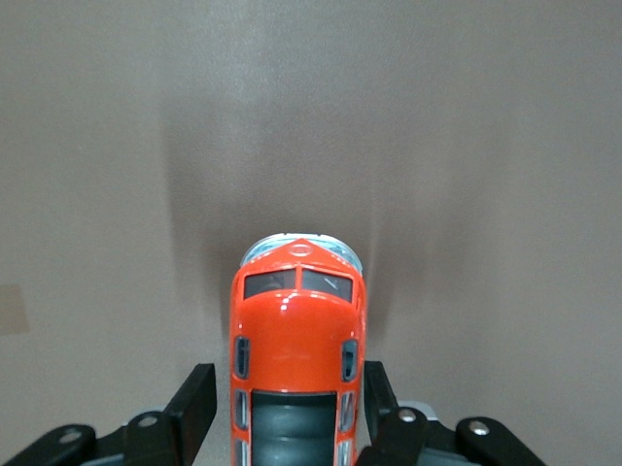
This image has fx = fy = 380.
(1) Can you tell how far the orange bus at <296, 364> is from the camera? Use mm. Tell me briefly.
Solution: The camera sees the orange bus at <296, 364> at a depth of 115 millimeters.
(2) What is the distance between the camera and the spot at pixel <143, 97>? Use mm. Tell me briefly.
Solution: From the lens, the spot at pixel <143, 97> is about 156 millimeters away.
(3) Is the spot at pixel <487, 123> at less than 100 millimeters from the camera?
Solution: No.
(4) Estimate the camera's range to the spot at pixel <89, 211>. Use mm. Tell me briefly.
Solution: From the viewpoint of this photo, the spot at pixel <89, 211> is 164 millimeters away.
(5) Relative to the camera, is the spot at pixel <345, 422> farther off than the spot at pixel <153, 380>?
Solution: No.
